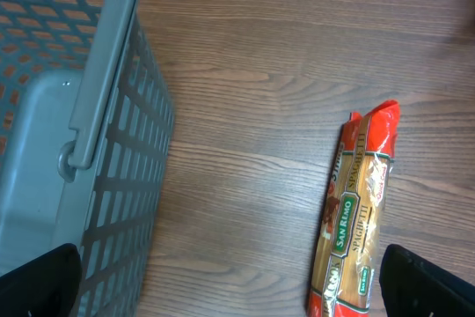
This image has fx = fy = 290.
the grey basket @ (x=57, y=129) side relative to gripper (left/right)	left
gripper advance needed to reach the grey basket	34.4 centimetres
